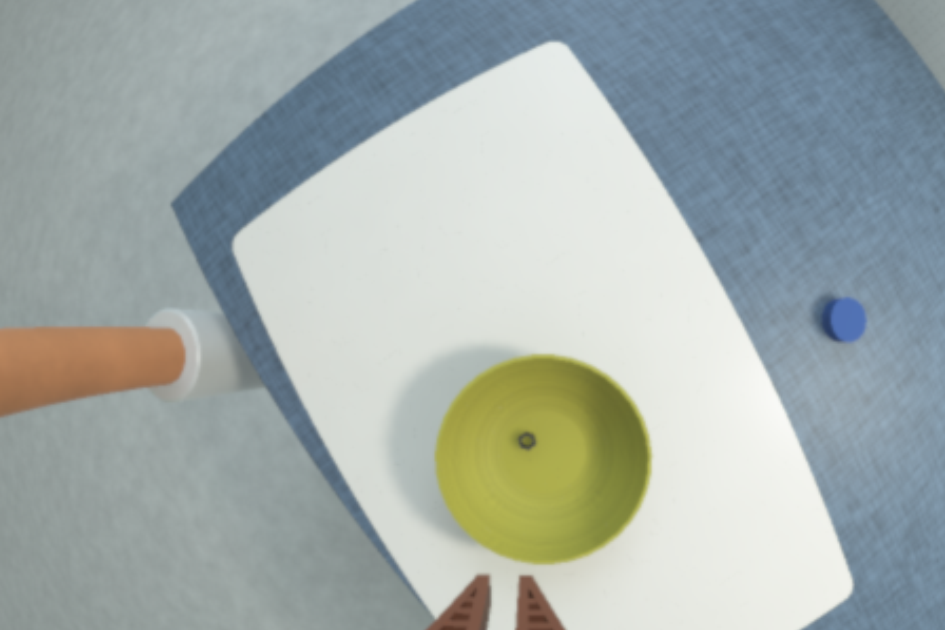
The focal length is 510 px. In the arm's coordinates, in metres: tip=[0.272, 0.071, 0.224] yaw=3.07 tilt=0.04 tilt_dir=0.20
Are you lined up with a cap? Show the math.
Cap: at (844, 319)
Where the gripper would land: (536, 439)
Offset right in the picture ≈ 0.259 m
Offset up in the picture ≈ 0.102 m
Picture right, in the arm's axes = (cos(yaw), sin(yaw)) = (cos(3.07), sin(3.07)) = (-0.997, 0.072)
Picture up, in the arm's axes = (-sin(yaw), cos(yaw)) = (-0.072, -0.997)
Move = offset right × picture right + offset up × picture up = 0.259 × (-0.997, 0.072) + 0.102 × (-0.072, -0.997) = (-0.266, -0.083) m
Target = tip + move = (0.272, 0.071) + (-0.266, -0.083) = (0.006, -0.012) m
Length of the move = √((-0.266)² + (-0.083)²) = 0.279 m
Lined up (within 0.02 m)? 0.279 ≥ 0.02, so no
